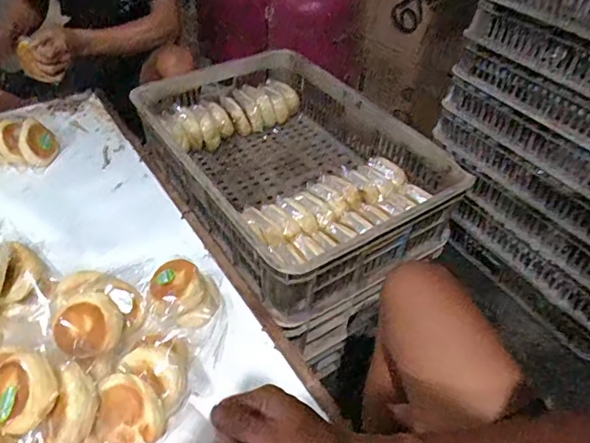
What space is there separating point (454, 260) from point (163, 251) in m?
0.665

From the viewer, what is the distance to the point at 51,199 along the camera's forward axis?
91.3 centimetres

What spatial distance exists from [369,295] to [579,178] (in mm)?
438

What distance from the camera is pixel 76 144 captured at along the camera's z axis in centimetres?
107.6

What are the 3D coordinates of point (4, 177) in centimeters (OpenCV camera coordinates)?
(-60.3, -9.2, 95.5)

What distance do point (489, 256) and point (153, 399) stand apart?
0.829 meters

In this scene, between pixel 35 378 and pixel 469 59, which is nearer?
pixel 35 378

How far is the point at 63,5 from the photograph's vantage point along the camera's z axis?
131.2 centimetres

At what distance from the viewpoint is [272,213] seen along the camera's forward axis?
813 mm

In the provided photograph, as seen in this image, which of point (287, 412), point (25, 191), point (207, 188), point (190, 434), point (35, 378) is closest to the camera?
point (287, 412)

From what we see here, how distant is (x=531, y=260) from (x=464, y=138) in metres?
0.315

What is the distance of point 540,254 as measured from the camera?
1038 mm

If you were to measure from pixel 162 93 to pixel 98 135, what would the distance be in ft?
0.673

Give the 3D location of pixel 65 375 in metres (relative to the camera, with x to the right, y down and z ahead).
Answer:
(-0.272, 0.183, 0.548)

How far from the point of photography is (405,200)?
0.851 m

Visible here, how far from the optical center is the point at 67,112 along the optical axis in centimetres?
117.5

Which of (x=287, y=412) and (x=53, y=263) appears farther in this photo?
(x=53, y=263)

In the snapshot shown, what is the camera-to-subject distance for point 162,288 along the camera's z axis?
27.61 inches

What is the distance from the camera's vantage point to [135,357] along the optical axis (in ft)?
1.997

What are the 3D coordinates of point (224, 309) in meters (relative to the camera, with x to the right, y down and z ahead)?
(-0.110, 0.137, 0.728)

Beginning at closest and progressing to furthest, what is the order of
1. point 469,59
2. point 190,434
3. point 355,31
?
point 190,434, point 469,59, point 355,31

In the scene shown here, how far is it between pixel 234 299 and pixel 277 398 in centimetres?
37.8
